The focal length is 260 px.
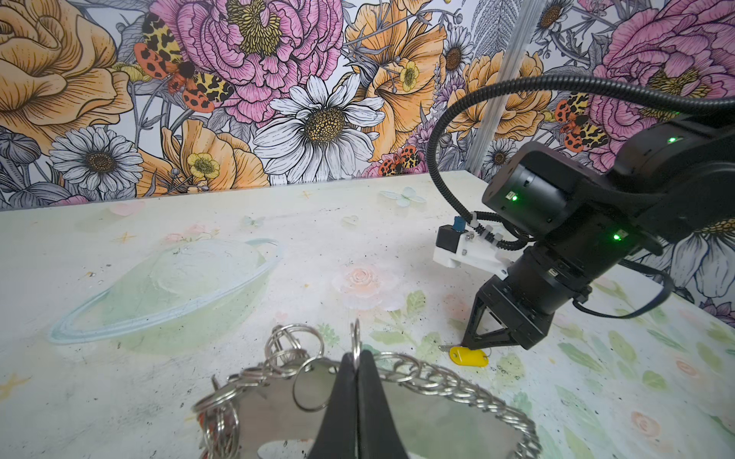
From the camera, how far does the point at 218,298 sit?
351 mm

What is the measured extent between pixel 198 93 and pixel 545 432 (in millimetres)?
713

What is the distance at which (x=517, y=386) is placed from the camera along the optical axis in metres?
0.308

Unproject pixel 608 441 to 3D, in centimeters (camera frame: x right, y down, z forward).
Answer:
(26.6, 21.9, 27.4)

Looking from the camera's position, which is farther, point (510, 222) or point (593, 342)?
point (593, 342)

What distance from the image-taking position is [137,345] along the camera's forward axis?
0.288m

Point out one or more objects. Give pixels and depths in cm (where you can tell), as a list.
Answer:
- yellow tag [469,356]: 32.6 cm
- hoop [312,386]

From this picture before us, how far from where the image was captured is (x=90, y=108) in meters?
0.450

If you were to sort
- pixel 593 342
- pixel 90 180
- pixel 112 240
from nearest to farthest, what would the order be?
pixel 593 342
pixel 112 240
pixel 90 180

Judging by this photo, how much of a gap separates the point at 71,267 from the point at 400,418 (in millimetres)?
479

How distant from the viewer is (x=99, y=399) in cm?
24.5

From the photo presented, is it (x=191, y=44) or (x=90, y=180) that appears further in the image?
(x=90, y=180)

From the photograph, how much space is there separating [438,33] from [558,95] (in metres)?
0.361

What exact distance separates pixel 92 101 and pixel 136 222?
8.21 inches

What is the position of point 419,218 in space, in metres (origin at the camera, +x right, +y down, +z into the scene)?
(0.142, -0.005, 0.595)

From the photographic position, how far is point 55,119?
0.438 meters

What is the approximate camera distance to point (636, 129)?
57.0 centimetres

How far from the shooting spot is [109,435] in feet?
0.738
